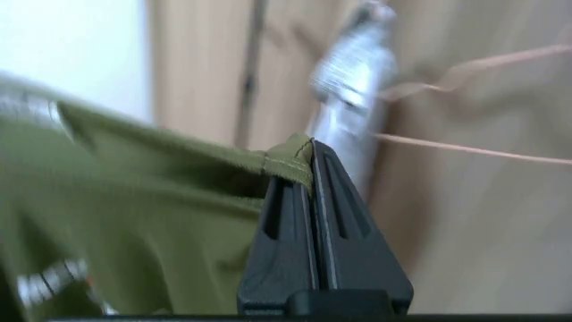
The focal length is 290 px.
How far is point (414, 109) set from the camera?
65.2cm

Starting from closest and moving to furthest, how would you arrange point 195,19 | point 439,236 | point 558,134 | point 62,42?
point 558,134 → point 439,236 → point 195,19 → point 62,42

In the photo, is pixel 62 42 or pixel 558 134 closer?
pixel 558 134

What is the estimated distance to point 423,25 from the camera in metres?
0.583

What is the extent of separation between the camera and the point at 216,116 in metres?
1.119

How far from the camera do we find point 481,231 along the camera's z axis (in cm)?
63.8

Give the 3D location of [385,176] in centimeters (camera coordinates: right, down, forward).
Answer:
(26.1, 3.3, 75.0)

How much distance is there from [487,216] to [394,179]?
210mm

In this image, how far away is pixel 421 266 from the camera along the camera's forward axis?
2.534ft

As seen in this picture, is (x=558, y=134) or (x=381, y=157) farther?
(x=381, y=157)

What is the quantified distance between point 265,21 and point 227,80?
0.842 feet

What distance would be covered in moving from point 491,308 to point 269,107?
803 millimetres

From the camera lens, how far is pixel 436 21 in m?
0.567

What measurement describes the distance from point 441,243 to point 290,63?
62.8 centimetres

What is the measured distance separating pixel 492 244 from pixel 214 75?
0.956 metres

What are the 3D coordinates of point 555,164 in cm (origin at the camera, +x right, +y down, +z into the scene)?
(49.1, -0.1, 51.8)

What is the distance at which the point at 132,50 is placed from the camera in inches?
60.69

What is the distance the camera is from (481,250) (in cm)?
65.0

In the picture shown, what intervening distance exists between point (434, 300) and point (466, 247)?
204mm

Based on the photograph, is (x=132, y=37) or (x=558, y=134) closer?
(x=558, y=134)

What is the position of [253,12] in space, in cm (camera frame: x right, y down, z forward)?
(-9.3, -44.3, 83.9)

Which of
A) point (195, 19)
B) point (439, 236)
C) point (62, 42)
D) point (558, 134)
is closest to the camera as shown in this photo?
point (558, 134)

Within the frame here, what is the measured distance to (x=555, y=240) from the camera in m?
0.555
